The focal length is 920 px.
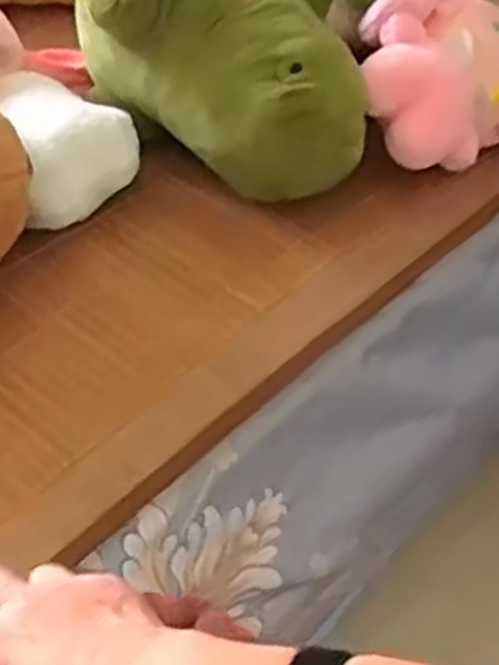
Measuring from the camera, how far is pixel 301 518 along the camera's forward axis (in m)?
0.72

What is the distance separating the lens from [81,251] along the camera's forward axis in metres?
0.76

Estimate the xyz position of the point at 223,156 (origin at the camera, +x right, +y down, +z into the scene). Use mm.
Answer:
(-23, -144, 772)

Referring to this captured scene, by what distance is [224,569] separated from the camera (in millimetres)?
646

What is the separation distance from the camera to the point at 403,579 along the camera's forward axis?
142.3 cm

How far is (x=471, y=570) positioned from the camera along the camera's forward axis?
141.0cm

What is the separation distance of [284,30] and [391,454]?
37.1 cm

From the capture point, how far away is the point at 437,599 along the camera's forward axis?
4.663 feet

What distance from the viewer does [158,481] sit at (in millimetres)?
612

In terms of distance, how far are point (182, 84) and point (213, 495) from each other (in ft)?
1.10

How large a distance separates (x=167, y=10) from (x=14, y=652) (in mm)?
540

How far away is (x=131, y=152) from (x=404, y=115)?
248mm

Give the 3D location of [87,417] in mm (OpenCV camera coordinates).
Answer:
(-113, 59, 630)

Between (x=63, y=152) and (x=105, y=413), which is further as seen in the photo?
(x=63, y=152)

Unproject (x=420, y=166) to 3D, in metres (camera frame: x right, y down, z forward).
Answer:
(0.154, -0.150, 0.868)

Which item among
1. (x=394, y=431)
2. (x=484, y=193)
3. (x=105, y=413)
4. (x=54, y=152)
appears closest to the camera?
(x=105, y=413)

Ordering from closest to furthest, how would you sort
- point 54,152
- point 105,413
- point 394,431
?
point 105,413 < point 54,152 < point 394,431

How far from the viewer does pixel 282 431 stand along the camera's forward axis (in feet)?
2.29

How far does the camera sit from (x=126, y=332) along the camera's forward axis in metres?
0.69

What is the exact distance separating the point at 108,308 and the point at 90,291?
0.03 meters

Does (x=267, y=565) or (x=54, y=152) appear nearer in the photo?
(x=267, y=565)

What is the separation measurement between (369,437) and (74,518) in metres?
0.31

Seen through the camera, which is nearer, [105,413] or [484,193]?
[105,413]
